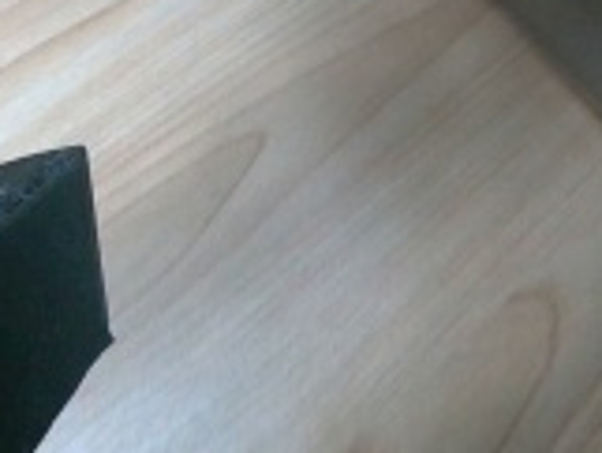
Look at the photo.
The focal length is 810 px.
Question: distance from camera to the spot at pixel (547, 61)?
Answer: Roughly 6.5 in.

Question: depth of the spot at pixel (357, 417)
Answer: Roughly 5.8 in from the viewpoint.

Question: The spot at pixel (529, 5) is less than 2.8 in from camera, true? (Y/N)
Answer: N

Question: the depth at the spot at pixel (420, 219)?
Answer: Close to 6.2 in.

